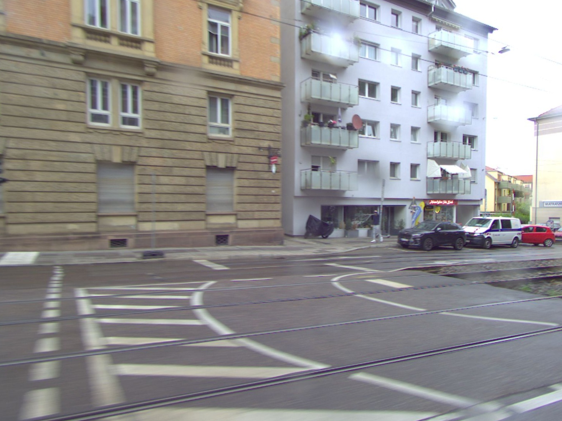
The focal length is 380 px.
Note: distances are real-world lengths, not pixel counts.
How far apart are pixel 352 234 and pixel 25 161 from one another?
18.0m

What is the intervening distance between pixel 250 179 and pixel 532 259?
40.9 feet

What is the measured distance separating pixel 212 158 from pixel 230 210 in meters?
2.51

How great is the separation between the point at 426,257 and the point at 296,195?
11.2 m

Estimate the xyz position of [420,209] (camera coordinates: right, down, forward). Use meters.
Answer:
(11.15, -0.11, 29.68)

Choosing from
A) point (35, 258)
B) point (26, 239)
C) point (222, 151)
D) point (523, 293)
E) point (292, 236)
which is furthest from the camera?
point (292, 236)

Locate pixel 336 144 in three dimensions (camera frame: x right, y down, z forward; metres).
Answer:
(3.73, -4.26, 25.46)

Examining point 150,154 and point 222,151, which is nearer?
point 150,154

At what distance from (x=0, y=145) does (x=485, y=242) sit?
989 inches

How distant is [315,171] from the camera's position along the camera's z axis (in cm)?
2330

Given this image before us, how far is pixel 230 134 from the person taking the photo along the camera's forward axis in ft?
60.0

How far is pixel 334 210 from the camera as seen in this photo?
26.5 m

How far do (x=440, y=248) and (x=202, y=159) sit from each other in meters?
13.1

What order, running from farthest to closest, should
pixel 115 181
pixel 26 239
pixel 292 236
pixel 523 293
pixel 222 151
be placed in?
pixel 292 236, pixel 222 151, pixel 115 181, pixel 26 239, pixel 523 293

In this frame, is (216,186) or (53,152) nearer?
(53,152)

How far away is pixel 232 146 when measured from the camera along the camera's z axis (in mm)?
18222

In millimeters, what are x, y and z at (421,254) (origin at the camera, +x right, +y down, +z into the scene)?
(5929, 1777, 15706)

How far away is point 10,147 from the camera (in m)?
14.3

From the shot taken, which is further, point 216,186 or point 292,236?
point 292,236

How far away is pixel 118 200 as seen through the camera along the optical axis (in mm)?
16248

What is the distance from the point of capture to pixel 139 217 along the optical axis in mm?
16394

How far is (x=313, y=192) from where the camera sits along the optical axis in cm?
2495

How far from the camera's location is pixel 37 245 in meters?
14.6
